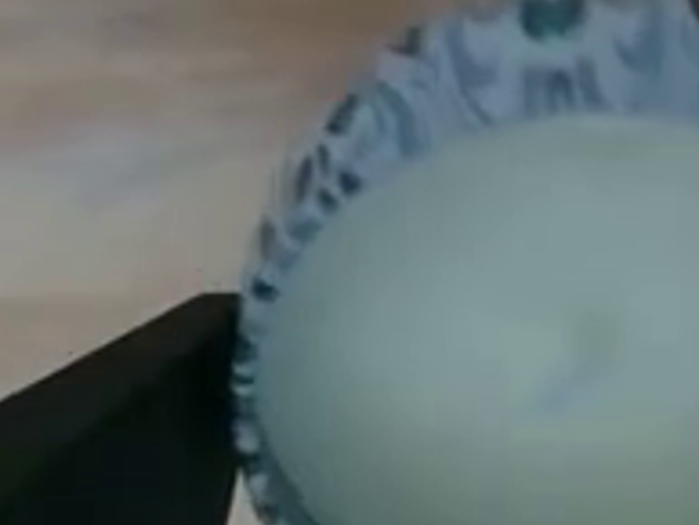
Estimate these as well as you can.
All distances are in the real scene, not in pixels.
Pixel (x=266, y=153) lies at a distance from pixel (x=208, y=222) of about 0.011 meters.
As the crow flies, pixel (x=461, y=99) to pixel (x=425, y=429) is 0.029 meters.
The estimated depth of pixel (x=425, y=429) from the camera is 0.101 meters.
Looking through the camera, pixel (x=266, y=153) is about 0.129 meters away.
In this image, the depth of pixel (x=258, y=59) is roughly 0.124 meters.
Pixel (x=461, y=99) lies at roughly 0.089 meters from the camera.
